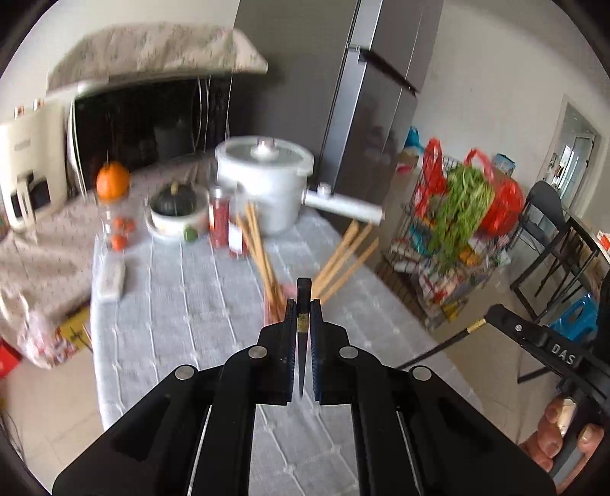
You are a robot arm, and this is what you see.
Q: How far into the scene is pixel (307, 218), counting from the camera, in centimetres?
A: 65.8 cm.
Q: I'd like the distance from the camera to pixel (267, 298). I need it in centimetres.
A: 31.4 cm.
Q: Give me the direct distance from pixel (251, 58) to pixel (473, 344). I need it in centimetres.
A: 135.0 cm.
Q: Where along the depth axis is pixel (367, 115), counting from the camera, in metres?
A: 0.633 m.
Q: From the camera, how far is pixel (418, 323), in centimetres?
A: 44.2 cm.
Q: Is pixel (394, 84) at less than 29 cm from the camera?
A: No.
